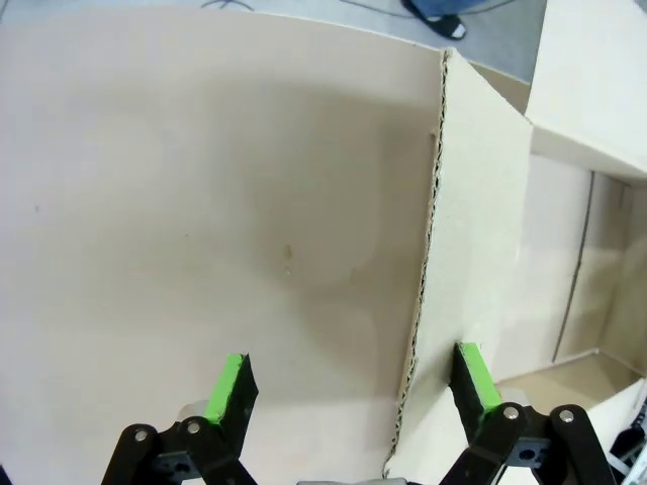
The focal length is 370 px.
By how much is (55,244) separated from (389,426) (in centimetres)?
33.9

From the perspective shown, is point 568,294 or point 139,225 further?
point 568,294

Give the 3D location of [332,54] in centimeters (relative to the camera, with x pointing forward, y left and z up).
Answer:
(24.1, -0.6, 14.1)

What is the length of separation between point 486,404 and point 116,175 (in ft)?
0.817

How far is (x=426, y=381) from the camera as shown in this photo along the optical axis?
125 millimetres

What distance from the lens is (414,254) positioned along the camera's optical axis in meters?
0.294

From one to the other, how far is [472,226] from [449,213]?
0.061 ft

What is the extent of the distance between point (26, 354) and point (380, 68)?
0.369 metres

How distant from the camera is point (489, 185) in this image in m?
0.125

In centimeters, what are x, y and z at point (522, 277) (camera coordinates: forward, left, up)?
(33.0, -19.8, -2.9)

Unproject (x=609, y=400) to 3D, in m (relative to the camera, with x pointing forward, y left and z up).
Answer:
(0.296, -0.320, -0.171)

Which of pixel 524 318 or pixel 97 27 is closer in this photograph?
pixel 97 27

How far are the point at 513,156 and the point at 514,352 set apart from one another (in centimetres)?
29.3

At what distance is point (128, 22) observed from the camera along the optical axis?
0.648 feet

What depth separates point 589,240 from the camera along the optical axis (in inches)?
13.86

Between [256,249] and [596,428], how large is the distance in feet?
1.407

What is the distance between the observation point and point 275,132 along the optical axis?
24.5 centimetres

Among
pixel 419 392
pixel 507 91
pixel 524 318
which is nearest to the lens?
pixel 419 392

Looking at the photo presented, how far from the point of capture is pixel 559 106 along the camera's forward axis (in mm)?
183

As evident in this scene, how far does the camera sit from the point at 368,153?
0.265m

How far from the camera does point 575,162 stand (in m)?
0.294

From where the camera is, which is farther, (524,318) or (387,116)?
(524,318)

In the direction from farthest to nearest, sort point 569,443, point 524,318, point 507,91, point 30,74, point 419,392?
1. point 524,318
2. point 507,91
3. point 30,74
4. point 419,392
5. point 569,443
